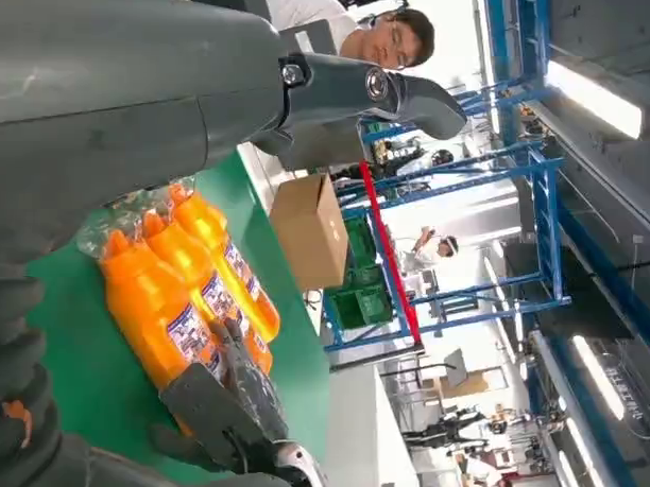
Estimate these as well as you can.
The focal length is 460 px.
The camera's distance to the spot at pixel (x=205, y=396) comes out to 16.6 inches.
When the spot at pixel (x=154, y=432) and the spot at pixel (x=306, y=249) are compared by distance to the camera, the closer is the spot at pixel (x=154, y=432).
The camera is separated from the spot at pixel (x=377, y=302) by 122.1 inches.
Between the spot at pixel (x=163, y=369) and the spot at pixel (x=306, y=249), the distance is 23.2 inches.
